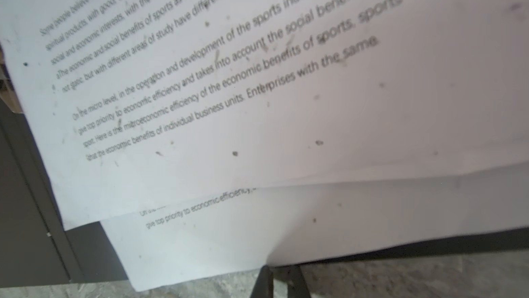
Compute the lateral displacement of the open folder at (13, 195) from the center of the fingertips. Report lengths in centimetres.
Measured left/right from the fingertips, the open folder at (13, 195) sits 18.4 centimetres to the left.
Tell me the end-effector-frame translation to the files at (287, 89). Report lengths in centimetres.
In the end effector's own frame, reaching the files at (287, 89) takes a move of 0.3 centimetres to the right, 6.9 centimetres up and 1.6 centimetres forward.
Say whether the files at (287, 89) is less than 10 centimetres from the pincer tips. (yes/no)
Yes
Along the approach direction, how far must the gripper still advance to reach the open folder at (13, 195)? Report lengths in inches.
The approach depth from the fingertips to the open folder at (13, 195) is about 2.6 inches.
